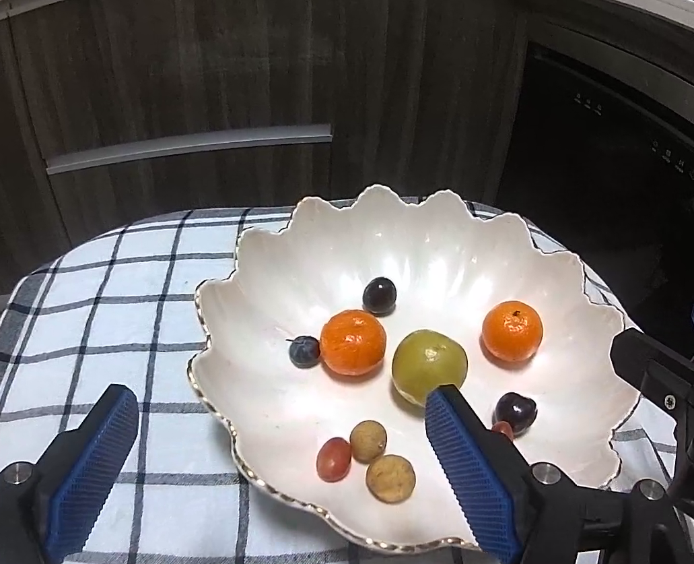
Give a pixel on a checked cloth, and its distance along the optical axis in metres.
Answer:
[151, 291], 0.320 metres

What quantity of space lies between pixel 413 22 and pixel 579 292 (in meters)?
0.61

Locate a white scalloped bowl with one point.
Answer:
(421,243)

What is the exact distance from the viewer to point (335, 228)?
32.9 cm

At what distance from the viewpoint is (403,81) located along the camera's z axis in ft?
2.41

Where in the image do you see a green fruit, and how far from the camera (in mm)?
[428, 366], 235 mm

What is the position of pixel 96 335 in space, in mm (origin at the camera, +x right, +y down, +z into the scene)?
(-192, 42, 277)

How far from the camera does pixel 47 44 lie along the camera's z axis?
489 millimetres

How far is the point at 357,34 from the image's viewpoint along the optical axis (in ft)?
2.13

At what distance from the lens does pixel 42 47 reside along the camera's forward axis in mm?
488

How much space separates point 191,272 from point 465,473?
30.6 cm

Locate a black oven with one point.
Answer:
[643,143]

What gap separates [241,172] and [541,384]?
26.60 inches

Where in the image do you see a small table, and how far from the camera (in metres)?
(73, 336), 0.272 metres

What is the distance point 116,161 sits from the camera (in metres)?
0.68

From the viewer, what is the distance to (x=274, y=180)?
2.644 feet

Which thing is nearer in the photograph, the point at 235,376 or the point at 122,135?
the point at 235,376

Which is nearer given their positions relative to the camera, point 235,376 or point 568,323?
point 235,376

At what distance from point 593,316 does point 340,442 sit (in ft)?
0.65

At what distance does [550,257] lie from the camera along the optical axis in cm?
30.1

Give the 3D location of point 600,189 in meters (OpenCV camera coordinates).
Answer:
(0.445, -0.154, 0.607)

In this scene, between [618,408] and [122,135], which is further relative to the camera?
[122,135]
